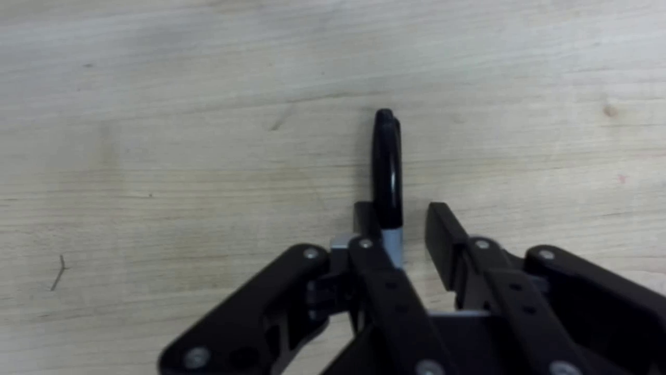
pixel [574, 79] camera range = 6.7 inches
pixel [271, 293] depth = 4.0 inches
pixel [147, 192] observed depth = 6.6 inches
